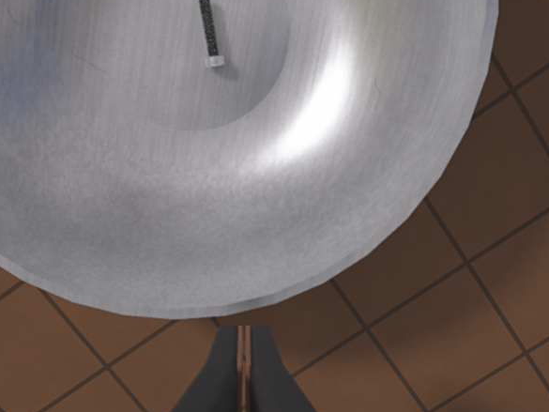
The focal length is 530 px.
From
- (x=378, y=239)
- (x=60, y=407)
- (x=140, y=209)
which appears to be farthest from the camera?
(x=60, y=407)

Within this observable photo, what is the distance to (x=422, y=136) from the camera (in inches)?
5.94

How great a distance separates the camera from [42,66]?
17.3cm

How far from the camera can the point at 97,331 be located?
201 mm

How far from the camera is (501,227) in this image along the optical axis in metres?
0.198

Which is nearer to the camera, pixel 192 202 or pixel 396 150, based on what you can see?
pixel 396 150

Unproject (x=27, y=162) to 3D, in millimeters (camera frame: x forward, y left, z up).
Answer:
(166, 77, 13)

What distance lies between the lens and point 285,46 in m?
0.178

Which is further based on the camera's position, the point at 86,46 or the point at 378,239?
the point at 86,46

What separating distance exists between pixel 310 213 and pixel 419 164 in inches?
1.46

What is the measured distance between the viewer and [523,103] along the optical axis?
18.9cm

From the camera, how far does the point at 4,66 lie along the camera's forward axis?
0.166 metres

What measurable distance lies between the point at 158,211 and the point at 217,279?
34 mm

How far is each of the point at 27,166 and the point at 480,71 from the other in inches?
5.28

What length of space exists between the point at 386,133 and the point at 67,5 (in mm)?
110

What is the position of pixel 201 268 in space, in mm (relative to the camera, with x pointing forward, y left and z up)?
(162, 22, -19)

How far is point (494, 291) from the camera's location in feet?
0.665
